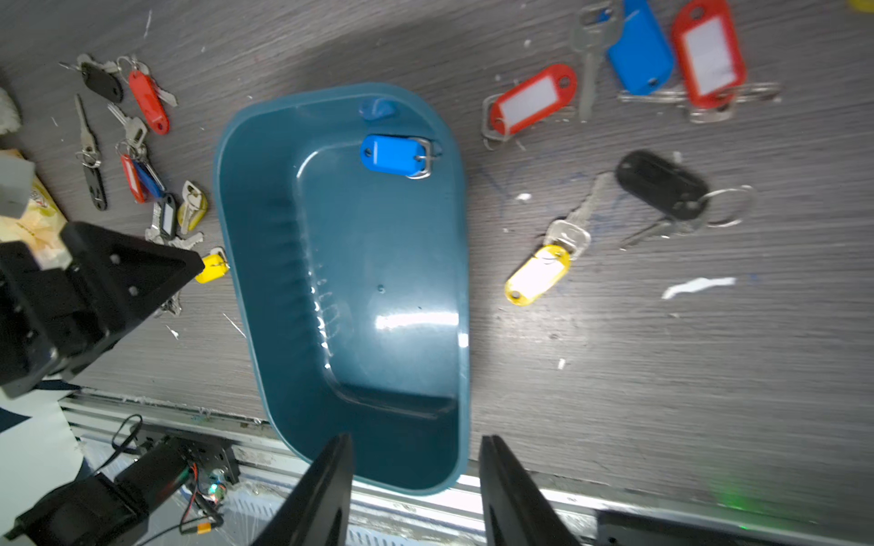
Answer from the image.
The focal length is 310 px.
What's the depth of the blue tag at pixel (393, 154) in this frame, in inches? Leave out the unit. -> 8.0
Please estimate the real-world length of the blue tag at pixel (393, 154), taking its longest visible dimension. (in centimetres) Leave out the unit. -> 5.1
